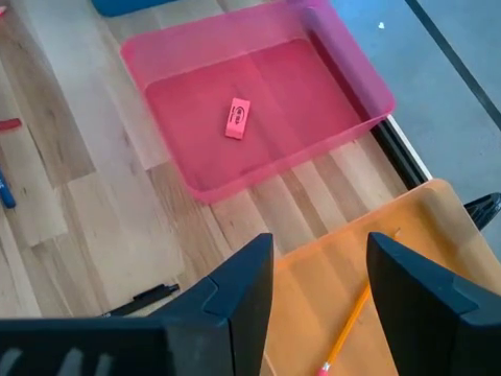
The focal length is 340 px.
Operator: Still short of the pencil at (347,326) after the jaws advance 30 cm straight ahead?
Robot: Nope.
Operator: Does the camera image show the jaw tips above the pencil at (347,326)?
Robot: Yep.
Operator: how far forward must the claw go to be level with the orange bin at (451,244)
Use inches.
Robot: Approximately 10.1 in.
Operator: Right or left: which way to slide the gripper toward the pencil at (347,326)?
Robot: Right.
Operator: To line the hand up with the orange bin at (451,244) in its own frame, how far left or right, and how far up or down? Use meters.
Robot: Right by 0.178 m, down by 0.148 m.
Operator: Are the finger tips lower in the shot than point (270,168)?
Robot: Yep.
